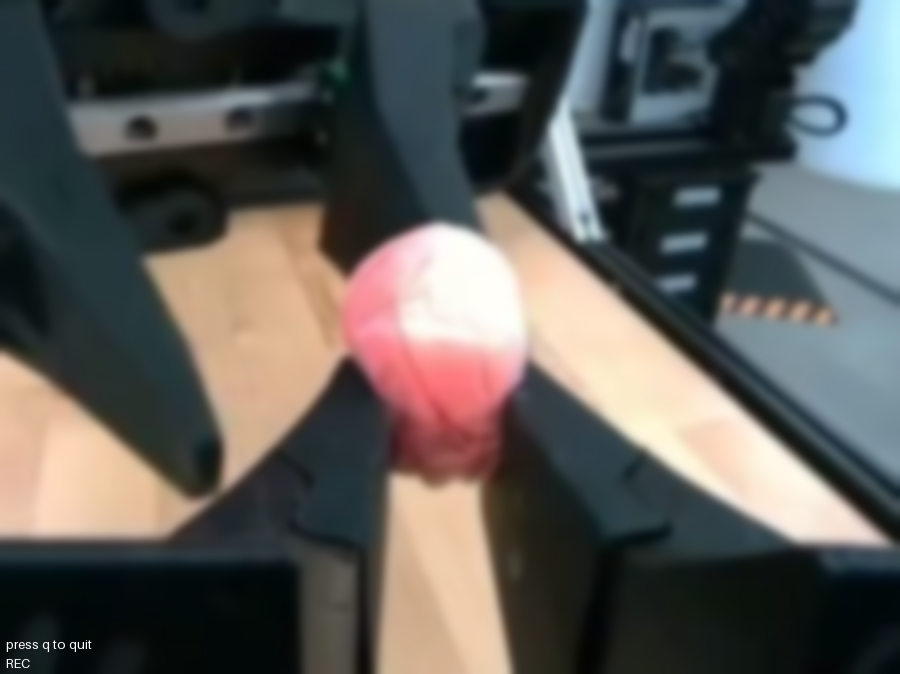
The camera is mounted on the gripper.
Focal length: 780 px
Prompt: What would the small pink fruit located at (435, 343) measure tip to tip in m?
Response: Maybe 0.033 metres.

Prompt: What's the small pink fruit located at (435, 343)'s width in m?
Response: I'd say 0.020 metres.

